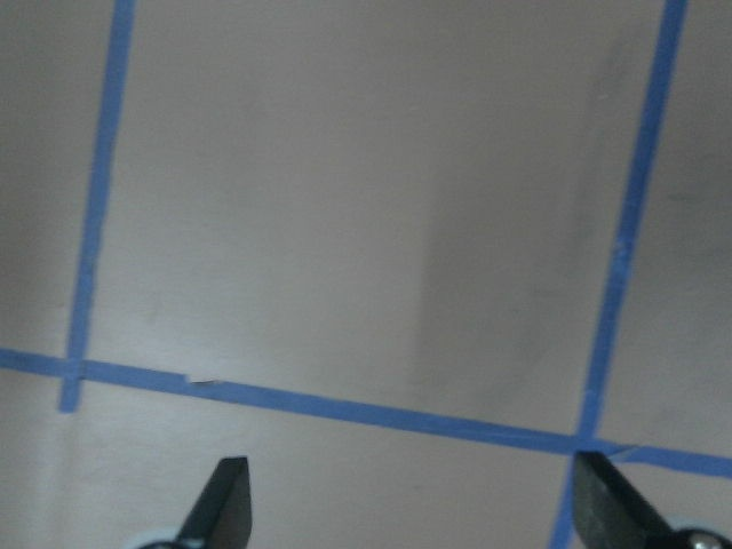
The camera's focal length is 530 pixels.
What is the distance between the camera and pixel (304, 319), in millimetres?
251 millimetres

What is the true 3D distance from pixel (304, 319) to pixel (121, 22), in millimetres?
160 millimetres

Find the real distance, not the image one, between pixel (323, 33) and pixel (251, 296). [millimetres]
125 millimetres

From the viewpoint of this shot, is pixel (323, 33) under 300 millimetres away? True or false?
true

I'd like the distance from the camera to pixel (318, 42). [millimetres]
240 millimetres

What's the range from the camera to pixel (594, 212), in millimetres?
244 millimetres

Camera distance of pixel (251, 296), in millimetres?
251 millimetres

